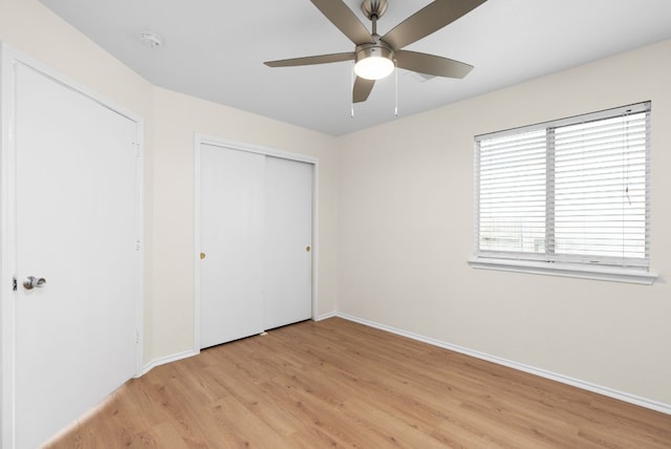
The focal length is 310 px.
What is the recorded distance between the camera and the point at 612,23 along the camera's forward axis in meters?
1.92

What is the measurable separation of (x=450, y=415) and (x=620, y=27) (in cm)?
278

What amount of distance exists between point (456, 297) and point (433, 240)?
64cm

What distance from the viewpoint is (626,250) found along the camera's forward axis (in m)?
2.34

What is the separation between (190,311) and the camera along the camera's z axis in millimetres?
3053

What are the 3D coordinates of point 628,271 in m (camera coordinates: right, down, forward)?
(2.17, 0.35, 2.27)

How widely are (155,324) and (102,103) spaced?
1.89m

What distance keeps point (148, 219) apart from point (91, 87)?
3.57 ft

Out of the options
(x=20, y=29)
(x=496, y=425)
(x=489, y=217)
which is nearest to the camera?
(x=20, y=29)

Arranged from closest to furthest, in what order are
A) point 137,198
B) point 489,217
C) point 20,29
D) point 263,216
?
point 20,29
point 137,198
point 489,217
point 263,216

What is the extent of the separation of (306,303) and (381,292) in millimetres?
1054

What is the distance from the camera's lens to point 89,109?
2102 millimetres

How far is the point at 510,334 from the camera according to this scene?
2.83m

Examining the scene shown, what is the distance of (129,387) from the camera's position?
2436mm

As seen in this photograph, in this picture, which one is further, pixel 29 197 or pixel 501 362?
pixel 501 362

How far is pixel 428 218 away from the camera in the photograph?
135 inches

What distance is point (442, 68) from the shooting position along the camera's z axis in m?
1.77

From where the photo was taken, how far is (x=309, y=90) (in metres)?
2.88

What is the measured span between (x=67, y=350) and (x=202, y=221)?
1.54 meters

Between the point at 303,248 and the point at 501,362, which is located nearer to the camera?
the point at 501,362

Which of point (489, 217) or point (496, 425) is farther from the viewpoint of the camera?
point (489, 217)

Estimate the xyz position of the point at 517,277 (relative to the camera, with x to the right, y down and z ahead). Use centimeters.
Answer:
(166, 48, 279)

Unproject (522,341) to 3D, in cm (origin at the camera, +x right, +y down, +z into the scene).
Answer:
(168, 105, 276)
